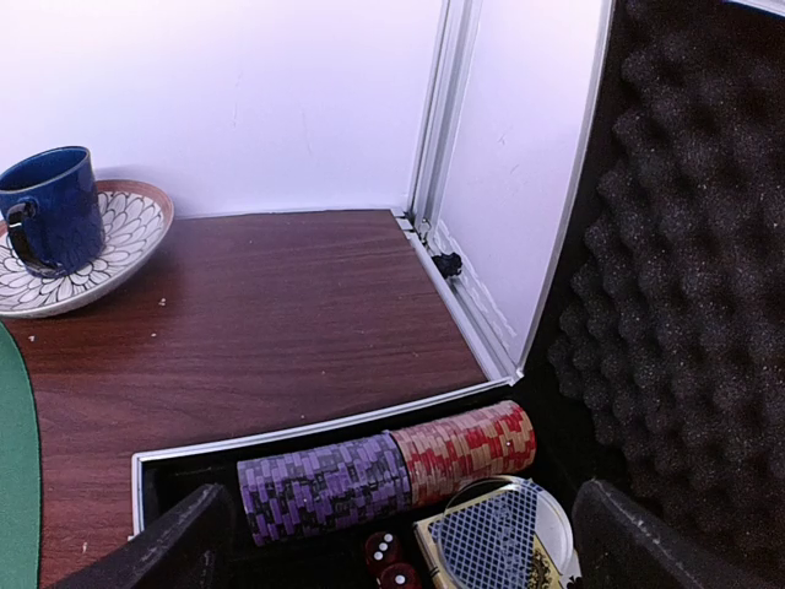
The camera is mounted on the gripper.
[request] If a pan meant to centre the blue mug located at <52, 209> went the wrong way, which edge of the view would the blue mug located at <52, 209> drift toward, left or right?
[reply] left
[request] If motion from the blue mug located at <52, 209>'s position to the blue-patterned deck located at <491, 540>'s position continued one more equal step, would it end up to the right or left of the blue-patterned deck located at <491, 540>?
[reply] right
[request] Sweeping upward from the bottom border of the picture, would the blue-patterned deck located at <491, 540> be reached after the blue mug located at <52, 209>?
[reply] no
[request] Which statement about distance from the camera is true: the blue mug located at <52, 209> is nearer or the blue-patterned deck located at <491, 540> is nearer?
[reply] the blue-patterned deck is nearer
[request] Would it be a mistake to say the blue mug located at <52, 209> is farther from the camera than the blue-patterned deck located at <491, 540>?
[reply] no
